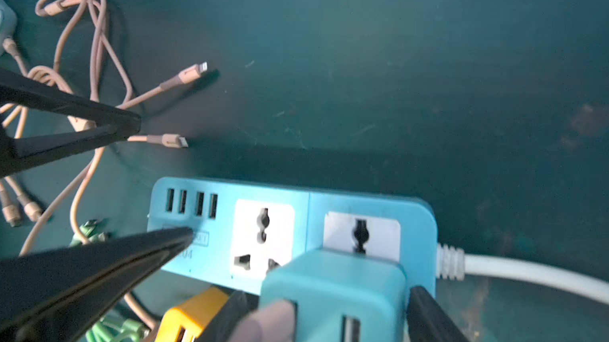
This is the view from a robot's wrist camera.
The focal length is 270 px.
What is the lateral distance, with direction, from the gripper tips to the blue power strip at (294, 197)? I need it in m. left: 0.014 m
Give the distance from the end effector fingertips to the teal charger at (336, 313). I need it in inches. 0.7 in
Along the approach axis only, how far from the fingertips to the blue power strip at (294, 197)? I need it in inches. 1.7 in
